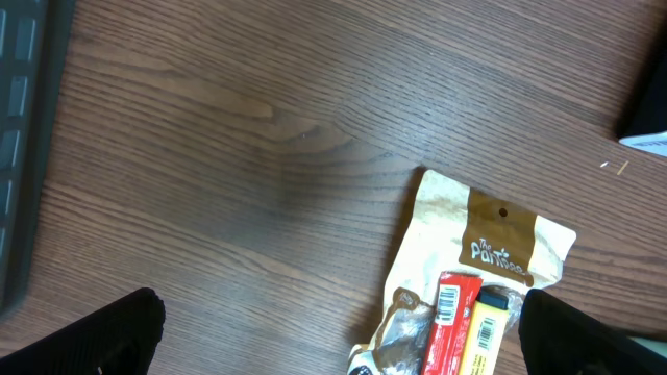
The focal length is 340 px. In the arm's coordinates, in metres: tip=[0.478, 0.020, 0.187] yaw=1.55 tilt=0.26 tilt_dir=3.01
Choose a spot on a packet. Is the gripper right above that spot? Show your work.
Packet: at (475, 235)
Spot straight below the gripper: (327, 183)
Gap right in the picture: about 0.116 m
Gap up in the picture: about -0.035 m
Picture right, in the arm's axes = (cos(yaw), sin(yaw)) = (cos(1.55), sin(1.55)) = (0.021, 1.000)
Picture up, in the arm's axes = (-sin(yaw), cos(yaw)) = (-1.000, 0.021)
Move = gap right * picture right + gap up * picture up = 0.116 * (0.021, 1.000) + (-0.035) * (-1.000, 0.021) = (0.037, 0.115) m
Goal = tip + move = (0.478, 0.020) + (0.037, 0.115) = (0.515, 0.135) m
Length of the move = sqrt(0.037^2 + 0.115^2) = 0.121 m
Lined up (within 0.02 m)? 0.121 >= 0.02, so no
